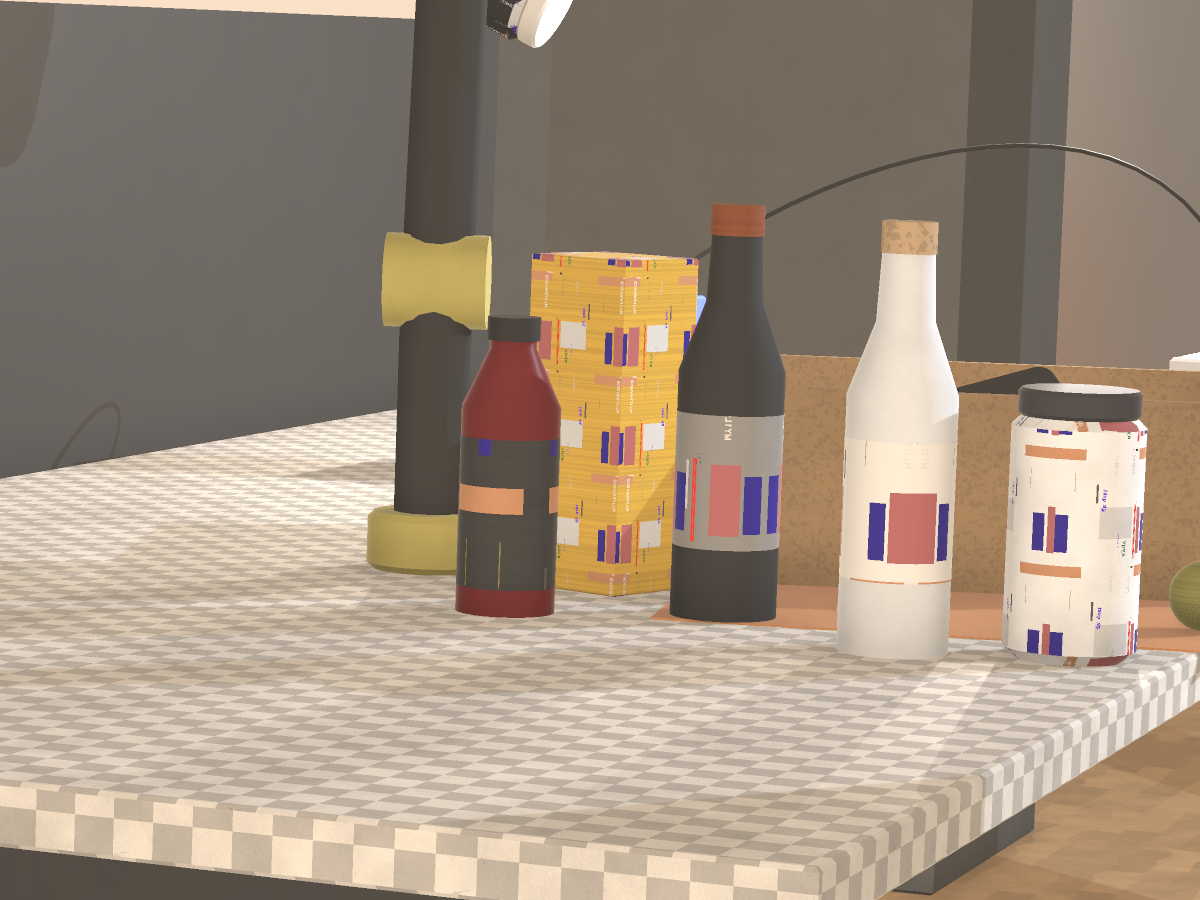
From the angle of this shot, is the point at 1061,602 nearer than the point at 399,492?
Yes

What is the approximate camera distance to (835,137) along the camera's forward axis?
4.794 m

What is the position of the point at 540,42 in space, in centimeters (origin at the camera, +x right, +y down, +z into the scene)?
(-4.1, -28.4, 293.3)

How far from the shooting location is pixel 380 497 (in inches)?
114.97

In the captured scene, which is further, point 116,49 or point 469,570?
point 116,49

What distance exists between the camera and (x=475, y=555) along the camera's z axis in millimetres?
2342

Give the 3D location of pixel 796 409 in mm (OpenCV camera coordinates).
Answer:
(117, -24, 2506)

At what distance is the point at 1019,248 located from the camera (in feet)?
16.371

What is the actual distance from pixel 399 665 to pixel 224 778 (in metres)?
0.347

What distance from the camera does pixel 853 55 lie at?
4779 mm

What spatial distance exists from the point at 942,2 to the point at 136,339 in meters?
1.811

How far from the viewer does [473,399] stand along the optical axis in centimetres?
234.1

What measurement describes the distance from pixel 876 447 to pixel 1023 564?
0.329ft

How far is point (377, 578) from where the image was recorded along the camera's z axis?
2.488 metres

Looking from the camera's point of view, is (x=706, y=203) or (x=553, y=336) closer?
(x=553, y=336)

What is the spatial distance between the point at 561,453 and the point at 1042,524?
1.150 feet

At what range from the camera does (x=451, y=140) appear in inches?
99.14
